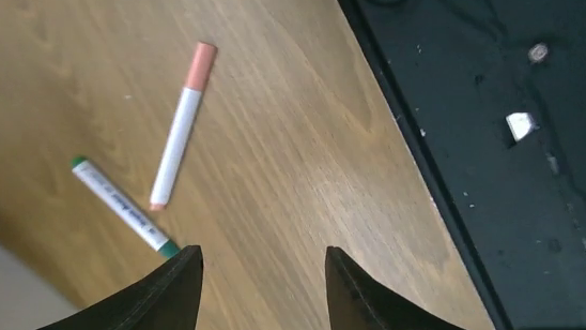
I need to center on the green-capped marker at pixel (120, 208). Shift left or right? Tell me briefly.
I'm going with left.
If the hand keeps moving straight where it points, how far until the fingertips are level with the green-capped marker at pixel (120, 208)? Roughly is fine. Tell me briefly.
Close to 4 inches.
